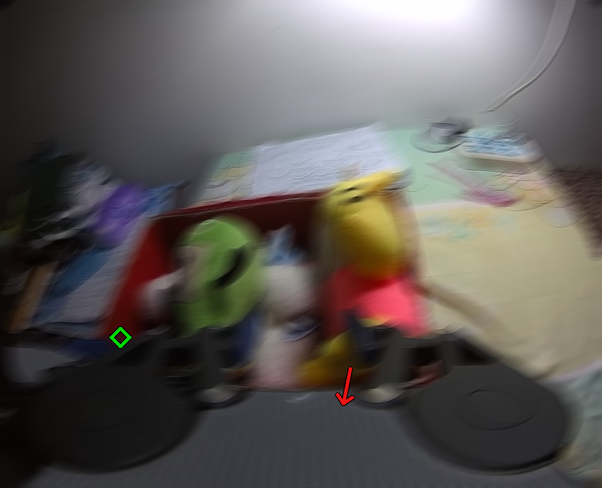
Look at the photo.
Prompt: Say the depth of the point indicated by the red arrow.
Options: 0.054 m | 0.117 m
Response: 0.054 m

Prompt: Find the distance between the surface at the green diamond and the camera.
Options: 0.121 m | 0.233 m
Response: 0.233 m

